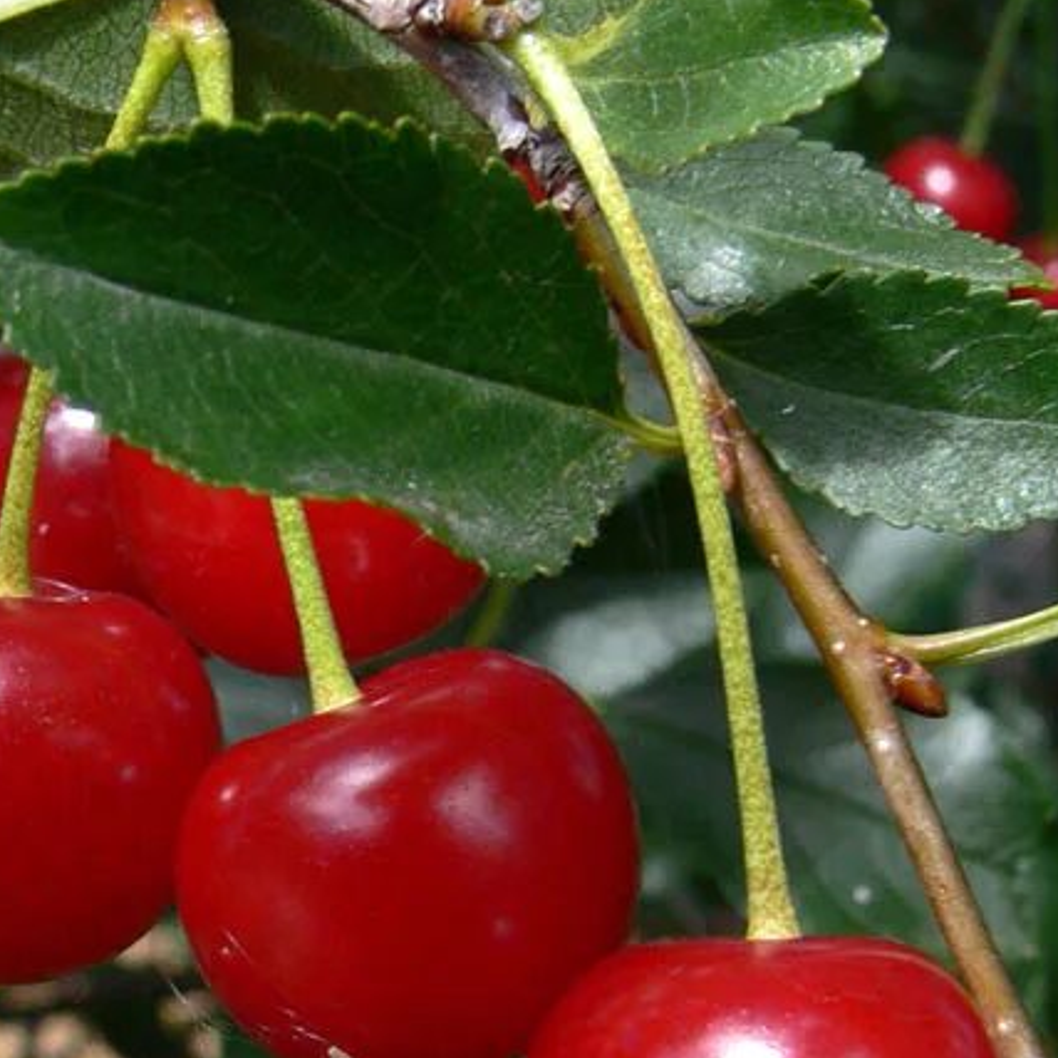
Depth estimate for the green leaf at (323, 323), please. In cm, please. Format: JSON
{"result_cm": 13.7}
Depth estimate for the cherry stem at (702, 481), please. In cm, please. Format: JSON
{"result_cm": 14.0}
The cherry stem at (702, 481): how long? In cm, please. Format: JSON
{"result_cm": 3.9}
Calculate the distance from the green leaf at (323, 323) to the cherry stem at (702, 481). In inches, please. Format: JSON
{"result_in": 0.7}
